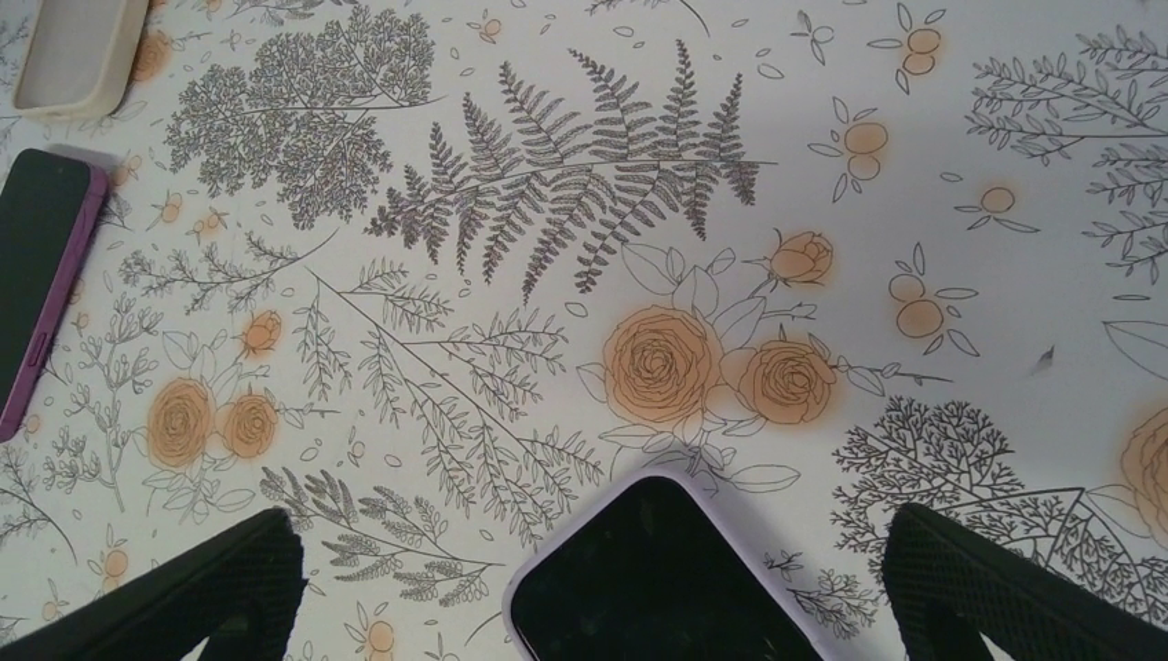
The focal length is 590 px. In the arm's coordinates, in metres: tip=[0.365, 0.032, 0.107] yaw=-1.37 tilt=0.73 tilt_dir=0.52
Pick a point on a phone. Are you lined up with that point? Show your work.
Phone: at (54, 186)
Where the gripper would land if it went straight down: (681, 518)
Gap right in the picture ≈ -0.315 m
Gap up in the picture ≈ 0.160 m
Picture right, in the arm's axes = (cos(yaw), sin(yaw)) = (cos(-1.37), sin(-1.37)) = (0.199, -0.980)
Picture up, in the arm's axes = (-sin(yaw), cos(yaw)) = (0.980, 0.199)
Move = gap right * picture right + gap up * picture up = -0.315 * (0.199, -0.980) + 0.160 * (0.980, 0.199) = (0.094, 0.341) m
Target = tip + move = (0.365, 0.032) + (0.094, 0.341) = (0.459, 0.373) m
Length of the move = sqrt(0.094^2 + 0.341^2) = 0.354 m
Lined up (within 0.02 m)? 0.354 >= 0.02, so no
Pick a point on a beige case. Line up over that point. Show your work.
Beige case: at (87, 33)
Where the gripper would land if it went straight down: (681, 518)
Gap right in the picture ≈ -0.327 m
Gap up in the picture ≈ 0.260 m
Picture right, in the arm's axes = (cos(yaw), sin(yaw)) = (cos(-1.37), sin(-1.37)) = (0.199, -0.980)
Picture up, in the arm's axes = (-sin(yaw), cos(yaw)) = (0.980, 0.199)
Move = gap right * picture right + gap up * picture up = -0.327 * (0.199, -0.980) + 0.260 * (0.980, 0.199) = (0.190, 0.372) m
Target = tip + move = (0.365, 0.032) + (0.190, 0.372) = (0.555, 0.404) m
Length of the move = sqrt(0.190^2 + 0.372^2) = 0.418 m
Lined up before moving (within 0.02 m)? 0.418 >= 0.02, so no
